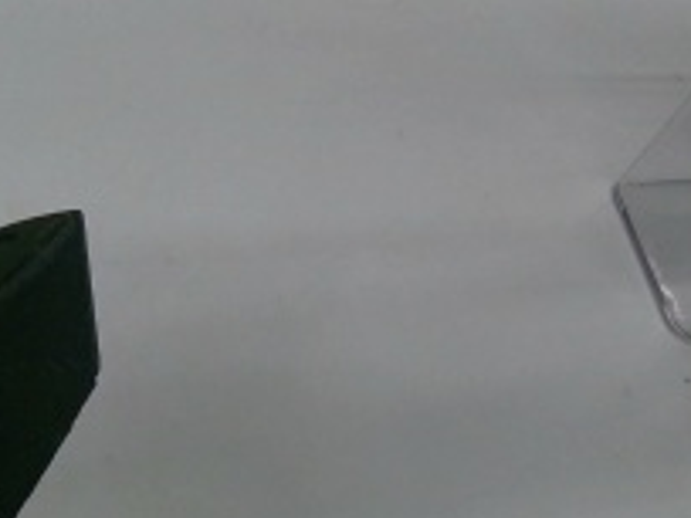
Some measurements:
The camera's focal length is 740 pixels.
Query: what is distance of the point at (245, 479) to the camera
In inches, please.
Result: 7.0 in
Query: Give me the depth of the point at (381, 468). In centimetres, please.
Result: 18.6 cm
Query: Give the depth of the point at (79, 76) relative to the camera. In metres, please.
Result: 0.228 m
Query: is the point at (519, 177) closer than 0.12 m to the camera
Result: no
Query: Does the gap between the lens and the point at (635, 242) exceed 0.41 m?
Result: no
